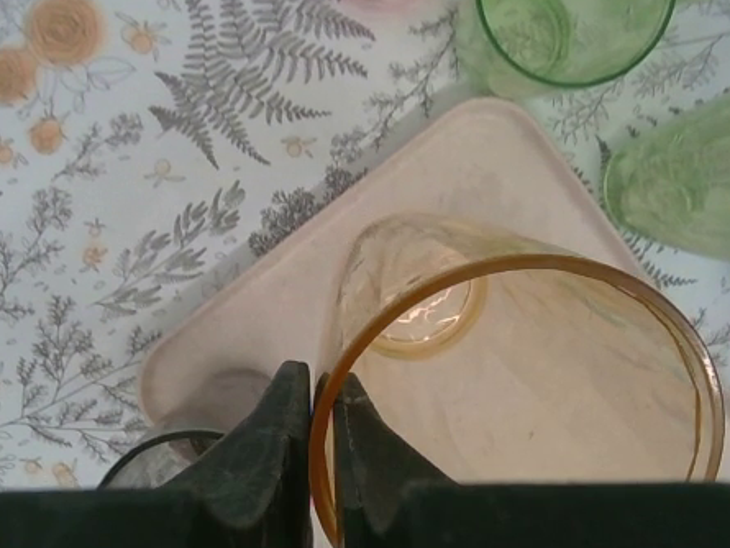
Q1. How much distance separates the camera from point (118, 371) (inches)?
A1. 14

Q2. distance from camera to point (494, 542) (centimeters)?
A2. 3

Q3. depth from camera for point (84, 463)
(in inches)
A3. 14

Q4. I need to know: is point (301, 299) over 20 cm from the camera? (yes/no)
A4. yes

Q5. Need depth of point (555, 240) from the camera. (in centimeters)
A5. 37

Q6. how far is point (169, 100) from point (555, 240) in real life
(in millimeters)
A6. 227

